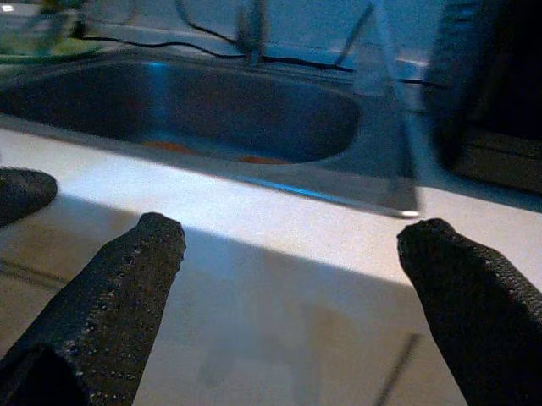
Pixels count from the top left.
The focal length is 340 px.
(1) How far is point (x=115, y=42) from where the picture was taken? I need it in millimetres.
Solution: 757mm
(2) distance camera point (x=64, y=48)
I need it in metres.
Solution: 0.628m
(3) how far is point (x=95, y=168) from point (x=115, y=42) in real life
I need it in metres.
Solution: 0.642m
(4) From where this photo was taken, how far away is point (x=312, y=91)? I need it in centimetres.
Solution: 55.6cm
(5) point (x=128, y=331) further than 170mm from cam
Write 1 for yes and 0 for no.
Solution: 0
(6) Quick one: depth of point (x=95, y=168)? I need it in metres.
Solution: 0.246m
